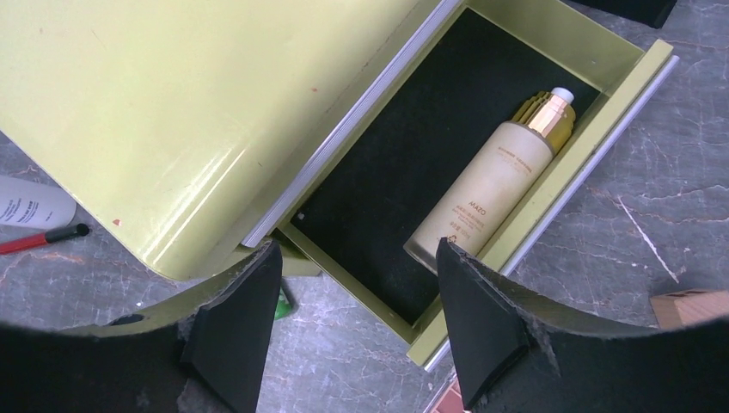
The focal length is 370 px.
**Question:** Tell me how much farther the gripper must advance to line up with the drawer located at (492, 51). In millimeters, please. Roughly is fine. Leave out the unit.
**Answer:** 202

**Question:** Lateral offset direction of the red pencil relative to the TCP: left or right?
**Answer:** left

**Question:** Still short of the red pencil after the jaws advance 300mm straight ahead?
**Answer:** no

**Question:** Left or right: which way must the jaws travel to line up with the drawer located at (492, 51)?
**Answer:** right

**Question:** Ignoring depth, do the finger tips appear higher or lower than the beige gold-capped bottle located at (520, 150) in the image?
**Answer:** lower

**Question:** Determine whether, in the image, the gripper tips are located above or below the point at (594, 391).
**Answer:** above

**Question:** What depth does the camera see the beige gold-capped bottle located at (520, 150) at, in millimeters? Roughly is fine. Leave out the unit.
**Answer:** 239

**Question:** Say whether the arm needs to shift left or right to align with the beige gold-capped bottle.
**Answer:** right

